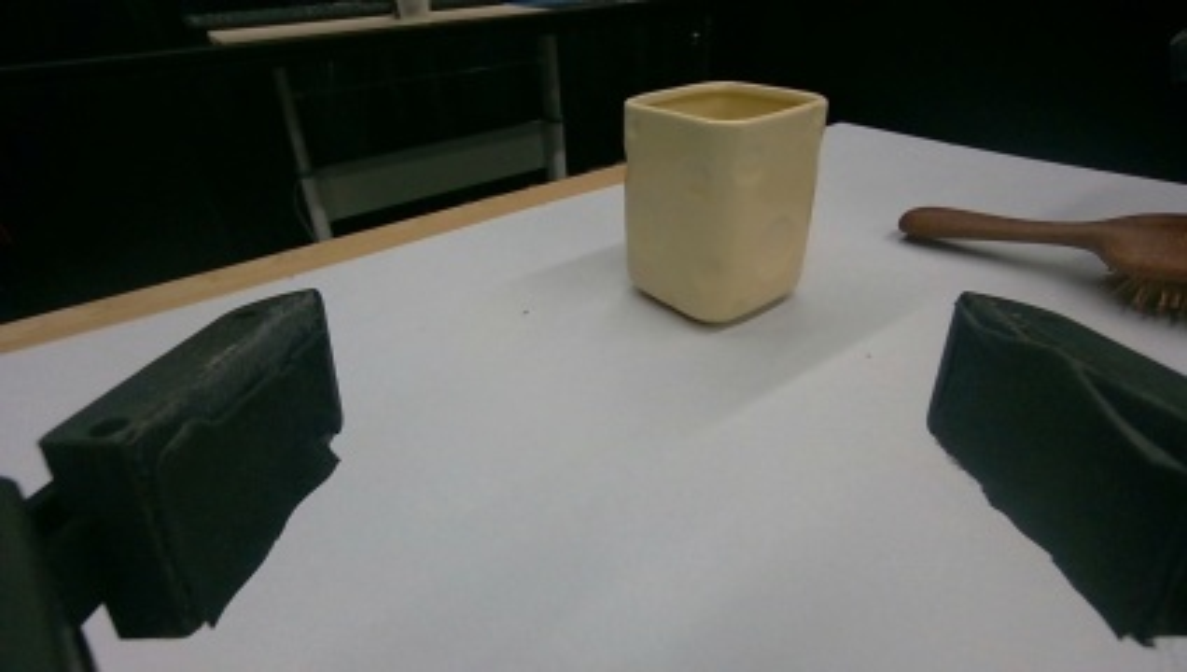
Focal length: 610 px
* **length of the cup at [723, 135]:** 137 mm.
